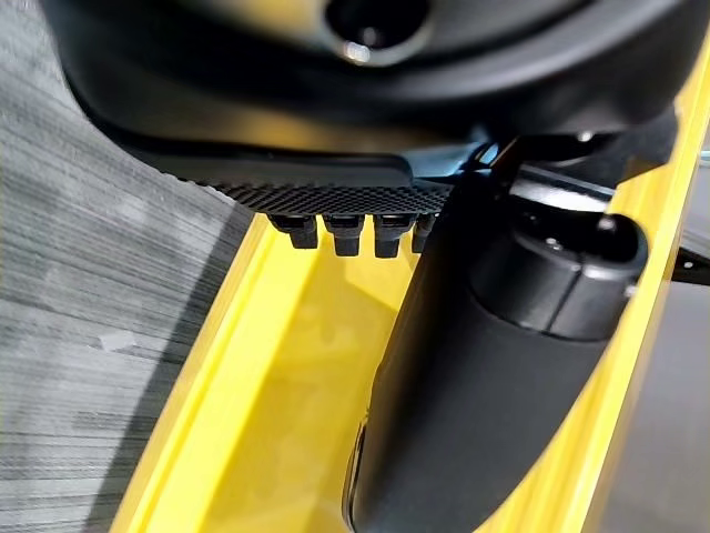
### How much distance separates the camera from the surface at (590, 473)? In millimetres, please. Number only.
190

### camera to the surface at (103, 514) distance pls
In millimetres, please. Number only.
546

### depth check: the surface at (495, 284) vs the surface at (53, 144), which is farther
surface at (53, 144)

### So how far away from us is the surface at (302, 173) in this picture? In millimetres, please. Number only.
62

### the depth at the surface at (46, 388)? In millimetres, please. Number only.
467

